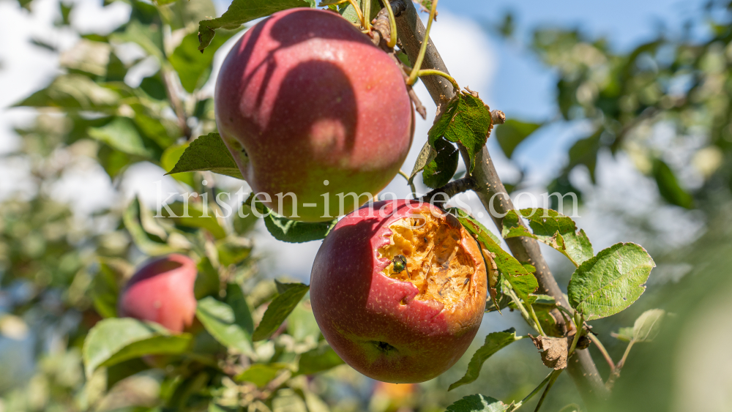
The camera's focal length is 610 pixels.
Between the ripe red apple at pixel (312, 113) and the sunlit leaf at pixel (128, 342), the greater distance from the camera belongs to the sunlit leaf.
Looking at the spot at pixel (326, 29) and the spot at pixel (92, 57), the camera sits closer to the spot at pixel (326, 29).
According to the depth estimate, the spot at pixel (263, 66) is 20.1 centimetres from the camera.
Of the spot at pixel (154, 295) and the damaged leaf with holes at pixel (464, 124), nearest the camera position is the damaged leaf with holes at pixel (464, 124).
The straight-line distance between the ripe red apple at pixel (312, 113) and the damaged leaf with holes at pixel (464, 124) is 6.7 centimetres.
